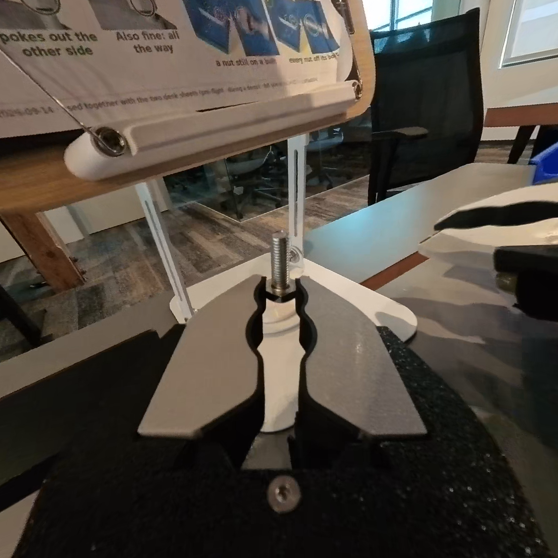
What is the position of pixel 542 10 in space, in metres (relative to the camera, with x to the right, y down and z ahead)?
(2.501, -2.520, 2.846)

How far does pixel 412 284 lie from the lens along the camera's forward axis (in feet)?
0.921

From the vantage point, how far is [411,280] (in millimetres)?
288

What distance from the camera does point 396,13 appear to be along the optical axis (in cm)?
391.1

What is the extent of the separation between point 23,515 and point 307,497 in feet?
0.688

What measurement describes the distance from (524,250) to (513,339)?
99 millimetres

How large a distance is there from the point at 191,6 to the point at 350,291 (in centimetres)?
23.1

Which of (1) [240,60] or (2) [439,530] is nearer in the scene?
(2) [439,530]

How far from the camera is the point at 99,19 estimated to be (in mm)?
136

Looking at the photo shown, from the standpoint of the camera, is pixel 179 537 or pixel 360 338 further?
pixel 360 338

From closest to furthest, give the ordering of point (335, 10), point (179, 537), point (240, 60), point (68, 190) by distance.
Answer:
1. point (179, 537)
2. point (68, 190)
3. point (240, 60)
4. point (335, 10)

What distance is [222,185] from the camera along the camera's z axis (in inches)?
126.98

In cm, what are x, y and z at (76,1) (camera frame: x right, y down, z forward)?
(-8.7, -11.8, 13.1)

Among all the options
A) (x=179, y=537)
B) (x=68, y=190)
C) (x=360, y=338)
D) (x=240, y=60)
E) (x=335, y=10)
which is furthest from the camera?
(x=335, y=10)

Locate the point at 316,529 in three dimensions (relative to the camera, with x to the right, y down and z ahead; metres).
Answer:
(0.006, 0.041, 0.042)

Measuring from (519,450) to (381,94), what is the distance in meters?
1.297

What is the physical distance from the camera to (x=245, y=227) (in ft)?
8.271

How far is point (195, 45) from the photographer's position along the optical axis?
0.536 ft

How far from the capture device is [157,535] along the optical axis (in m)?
0.042

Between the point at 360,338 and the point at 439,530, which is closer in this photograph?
the point at 439,530

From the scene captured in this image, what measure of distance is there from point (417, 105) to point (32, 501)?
4.778 ft

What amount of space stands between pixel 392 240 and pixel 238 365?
337 mm

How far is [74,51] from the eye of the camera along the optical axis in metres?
0.130
